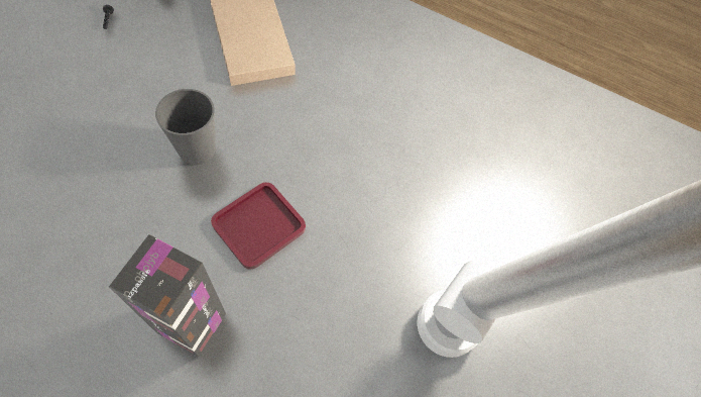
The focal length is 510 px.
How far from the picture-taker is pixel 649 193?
886 millimetres

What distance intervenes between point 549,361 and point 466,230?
22.2cm

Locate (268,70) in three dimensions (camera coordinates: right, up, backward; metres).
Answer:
(-0.145, 0.228, -0.908)

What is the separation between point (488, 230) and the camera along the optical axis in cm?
82.5

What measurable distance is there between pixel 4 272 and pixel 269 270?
1.231 feet

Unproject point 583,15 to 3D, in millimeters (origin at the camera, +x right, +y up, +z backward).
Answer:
(943, 739, -2088)

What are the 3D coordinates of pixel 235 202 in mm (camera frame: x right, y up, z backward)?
(-179, -6, -796)

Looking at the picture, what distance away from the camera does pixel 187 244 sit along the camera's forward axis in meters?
0.769

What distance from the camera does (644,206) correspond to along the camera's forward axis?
0.368 metres

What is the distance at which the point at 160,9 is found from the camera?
0.986 metres

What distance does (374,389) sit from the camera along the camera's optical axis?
697 mm

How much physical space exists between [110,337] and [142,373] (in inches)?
2.70

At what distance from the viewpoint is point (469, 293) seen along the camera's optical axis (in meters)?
0.593

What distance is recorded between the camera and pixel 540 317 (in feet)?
2.512

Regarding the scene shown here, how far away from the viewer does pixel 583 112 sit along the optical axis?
958 millimetres

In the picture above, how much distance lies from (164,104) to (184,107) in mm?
36
